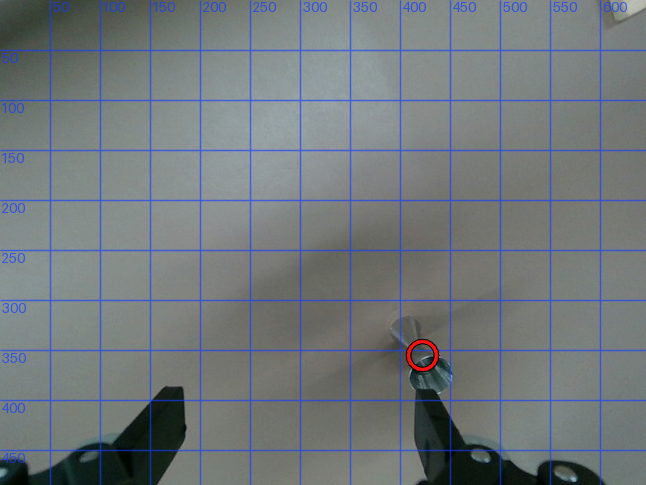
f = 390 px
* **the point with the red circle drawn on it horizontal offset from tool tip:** 11.5 cm right
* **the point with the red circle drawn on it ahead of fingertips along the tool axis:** 25.7 cm
